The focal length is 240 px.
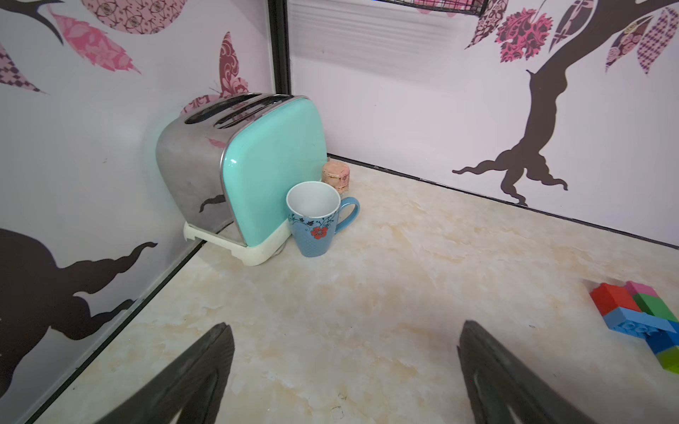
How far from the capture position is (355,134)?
0.634m

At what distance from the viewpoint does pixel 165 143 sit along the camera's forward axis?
333 millimetres

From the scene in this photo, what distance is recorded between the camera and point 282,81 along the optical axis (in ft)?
1.908

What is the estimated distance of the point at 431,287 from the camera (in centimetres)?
39.0

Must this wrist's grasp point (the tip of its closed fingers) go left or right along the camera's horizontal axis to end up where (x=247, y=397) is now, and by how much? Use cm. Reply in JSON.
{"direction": "left", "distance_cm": 10.7}

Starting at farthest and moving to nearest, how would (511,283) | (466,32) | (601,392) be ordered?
1. (466,32)
2. (511,283)
3. (601,392)

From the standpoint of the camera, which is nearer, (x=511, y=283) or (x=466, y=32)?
(x=511, y=283)

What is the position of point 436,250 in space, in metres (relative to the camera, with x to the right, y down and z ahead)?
(0.177, 0.083, 0.447)

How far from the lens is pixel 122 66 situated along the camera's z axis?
0.961ft

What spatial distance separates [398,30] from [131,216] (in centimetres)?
56.4

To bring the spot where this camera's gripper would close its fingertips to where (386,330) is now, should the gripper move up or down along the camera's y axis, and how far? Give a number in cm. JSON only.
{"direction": "down", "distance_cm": 11.7}

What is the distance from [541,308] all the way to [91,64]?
67.9 cm

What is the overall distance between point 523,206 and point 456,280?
1.148 ft

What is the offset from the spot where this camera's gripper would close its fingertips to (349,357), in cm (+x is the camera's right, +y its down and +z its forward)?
(1.0, 13.6, 21.1)

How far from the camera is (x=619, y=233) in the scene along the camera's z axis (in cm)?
52.1

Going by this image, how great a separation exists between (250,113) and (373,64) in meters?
0.317

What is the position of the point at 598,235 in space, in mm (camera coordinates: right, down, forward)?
(549, 66, 509)

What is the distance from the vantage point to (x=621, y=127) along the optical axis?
474mm

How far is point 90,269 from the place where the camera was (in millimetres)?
315

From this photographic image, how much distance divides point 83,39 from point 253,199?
0.770 ft

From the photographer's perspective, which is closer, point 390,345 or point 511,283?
point 390,345

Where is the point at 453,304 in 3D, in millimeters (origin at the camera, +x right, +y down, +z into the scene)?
(174, 148, 371)

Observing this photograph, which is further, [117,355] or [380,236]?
[380,236]

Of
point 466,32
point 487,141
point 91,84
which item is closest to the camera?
point 91,84

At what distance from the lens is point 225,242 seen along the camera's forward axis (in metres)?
0.376

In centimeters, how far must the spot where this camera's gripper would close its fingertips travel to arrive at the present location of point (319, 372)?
24.5

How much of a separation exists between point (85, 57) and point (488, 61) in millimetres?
619
